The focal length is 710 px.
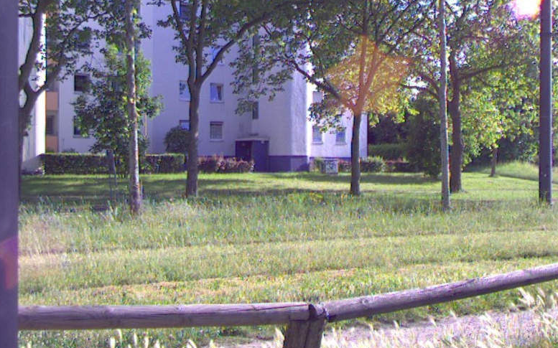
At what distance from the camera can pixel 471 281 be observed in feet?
26.2

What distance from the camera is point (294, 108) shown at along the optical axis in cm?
5214

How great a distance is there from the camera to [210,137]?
172 feet

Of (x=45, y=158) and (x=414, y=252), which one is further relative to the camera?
(x=45, y=158)

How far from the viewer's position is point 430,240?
36.7 ft

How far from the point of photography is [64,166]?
133ft

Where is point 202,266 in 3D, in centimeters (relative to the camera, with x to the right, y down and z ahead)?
(-93, 107, 854)

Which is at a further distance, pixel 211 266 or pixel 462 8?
pixel 462 8

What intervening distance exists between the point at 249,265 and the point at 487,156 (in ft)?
165

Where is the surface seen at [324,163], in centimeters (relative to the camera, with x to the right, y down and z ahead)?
(296, -67, 4751)

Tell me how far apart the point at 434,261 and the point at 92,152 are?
114 feet

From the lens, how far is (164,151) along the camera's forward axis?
44357 mm

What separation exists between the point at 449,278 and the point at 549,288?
1.11 metres

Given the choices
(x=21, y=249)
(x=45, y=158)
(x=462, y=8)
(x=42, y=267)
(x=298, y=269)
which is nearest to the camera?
(x=42, y=267)

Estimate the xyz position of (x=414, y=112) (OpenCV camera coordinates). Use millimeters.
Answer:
(9547, -4218, 50481)

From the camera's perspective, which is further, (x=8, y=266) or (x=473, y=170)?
(x=473, y=170)

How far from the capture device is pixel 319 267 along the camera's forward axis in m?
8.57

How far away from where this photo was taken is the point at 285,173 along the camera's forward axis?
4209cm

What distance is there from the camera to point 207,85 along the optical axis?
2202 inches

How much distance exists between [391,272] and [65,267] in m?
3.79

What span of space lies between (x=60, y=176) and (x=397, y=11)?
721 inches

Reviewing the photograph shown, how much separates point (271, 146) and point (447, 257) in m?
42.9

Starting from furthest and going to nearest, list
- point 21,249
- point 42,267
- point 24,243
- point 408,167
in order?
point 408,167
point 24,243
point 21,249
point 42,267
